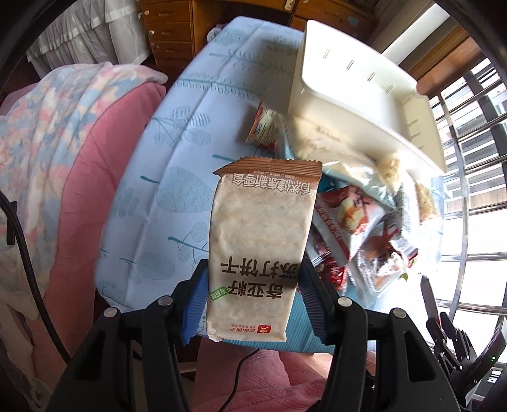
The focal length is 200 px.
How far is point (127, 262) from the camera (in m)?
0.215
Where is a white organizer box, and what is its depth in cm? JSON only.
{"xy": [347, 87], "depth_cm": 30.4}
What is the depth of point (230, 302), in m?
0.112
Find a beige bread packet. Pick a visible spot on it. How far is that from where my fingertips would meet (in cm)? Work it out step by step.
Where the fingertips would meet: at (251, 265), depth ~ 13.1 cm
Beige bread packet: at (265, 199), depth ~ 10.6 cm
Forward = object depth - fingertip depth = 10.6 - 13.1 = -2.5 cm
Right of the fingertips ~ 0.7 cm
Down from the fingertips ~ -4.3 cm
Distance = sqrt(forward**2 + right**2 + down**2) = sqrt((-2.5)**2 + 0.7**2 + (-4.3)**2) = 5.0 cm
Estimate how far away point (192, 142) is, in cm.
24.8
